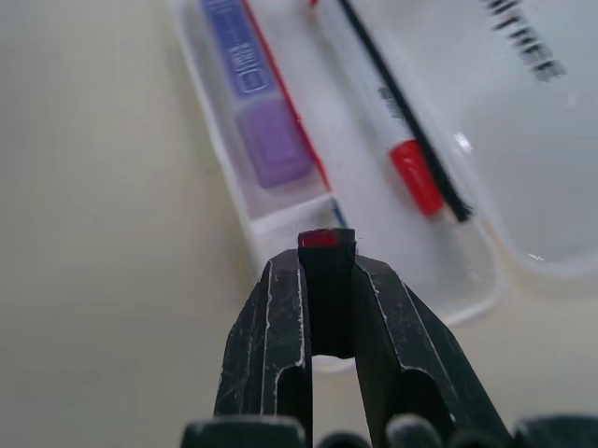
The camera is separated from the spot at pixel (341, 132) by 0.171 m.
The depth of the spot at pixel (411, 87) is 0.171 m.
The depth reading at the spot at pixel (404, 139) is 0.160 m.
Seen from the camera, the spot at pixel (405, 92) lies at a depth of 0.169 m.
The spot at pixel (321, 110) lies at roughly 0.175 m from the camera.
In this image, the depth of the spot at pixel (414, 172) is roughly 0.156 m.
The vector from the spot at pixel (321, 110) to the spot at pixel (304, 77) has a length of 0.021 m.
